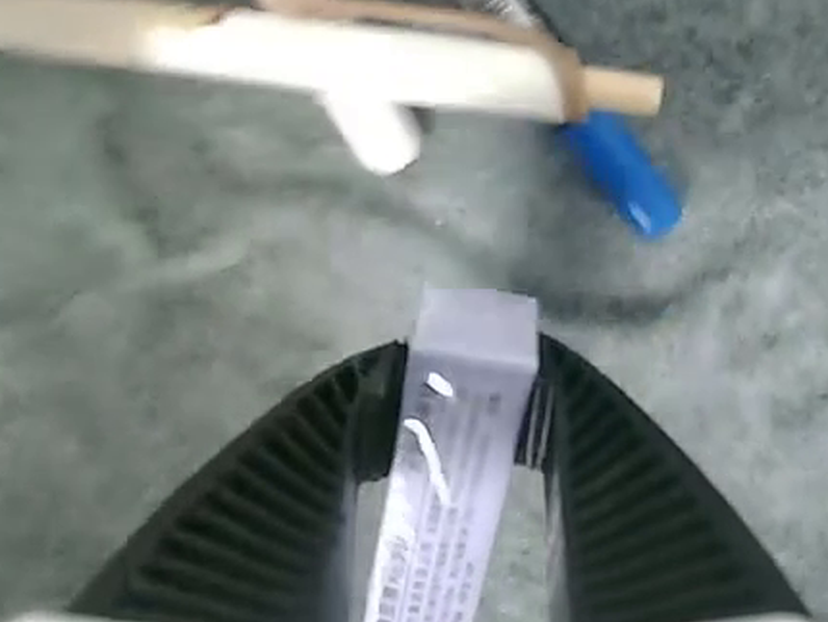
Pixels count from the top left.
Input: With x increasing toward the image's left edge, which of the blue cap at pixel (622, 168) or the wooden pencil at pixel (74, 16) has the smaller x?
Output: The blue cap
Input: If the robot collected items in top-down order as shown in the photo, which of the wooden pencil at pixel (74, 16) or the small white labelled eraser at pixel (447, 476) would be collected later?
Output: The small white labelled eraser
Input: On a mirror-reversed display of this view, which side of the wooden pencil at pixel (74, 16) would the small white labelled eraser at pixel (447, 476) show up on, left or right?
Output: Left
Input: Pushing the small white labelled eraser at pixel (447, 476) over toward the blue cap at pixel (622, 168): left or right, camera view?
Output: Right
